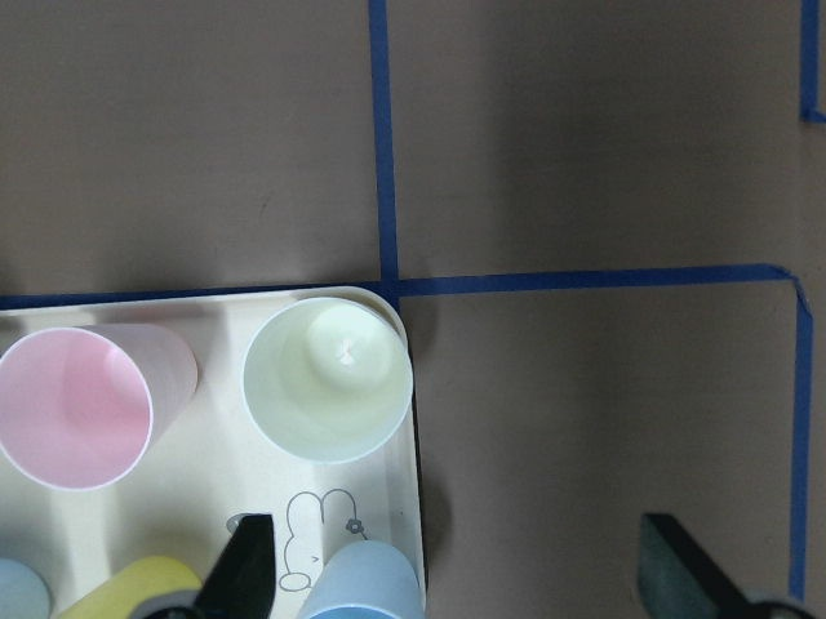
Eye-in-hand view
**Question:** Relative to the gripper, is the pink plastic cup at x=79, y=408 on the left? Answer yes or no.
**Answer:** Yes

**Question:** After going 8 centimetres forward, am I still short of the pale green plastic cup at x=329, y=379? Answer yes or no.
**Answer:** Yes

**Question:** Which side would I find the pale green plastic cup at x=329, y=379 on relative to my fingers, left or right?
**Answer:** Left

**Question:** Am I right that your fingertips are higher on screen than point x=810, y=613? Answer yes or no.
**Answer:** Yes

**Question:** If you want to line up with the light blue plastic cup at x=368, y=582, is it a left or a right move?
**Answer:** Left

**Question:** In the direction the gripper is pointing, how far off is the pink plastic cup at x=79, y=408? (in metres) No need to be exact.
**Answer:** 0.16 metres

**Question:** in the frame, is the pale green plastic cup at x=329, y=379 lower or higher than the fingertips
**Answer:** Higher

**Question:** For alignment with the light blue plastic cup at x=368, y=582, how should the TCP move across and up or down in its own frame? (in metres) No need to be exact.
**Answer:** Left by 0.04 metres, down by 0.10 metres

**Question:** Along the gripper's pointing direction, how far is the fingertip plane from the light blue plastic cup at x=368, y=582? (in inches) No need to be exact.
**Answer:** 5 inches

